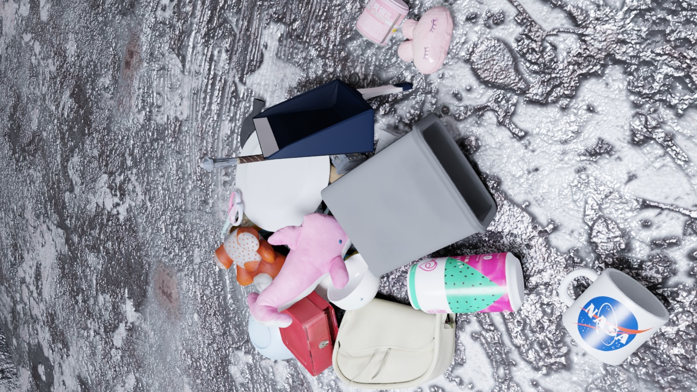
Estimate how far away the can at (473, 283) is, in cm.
78.1
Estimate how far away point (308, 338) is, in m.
0.940
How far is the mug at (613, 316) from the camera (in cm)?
67.1
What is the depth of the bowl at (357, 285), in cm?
90.2
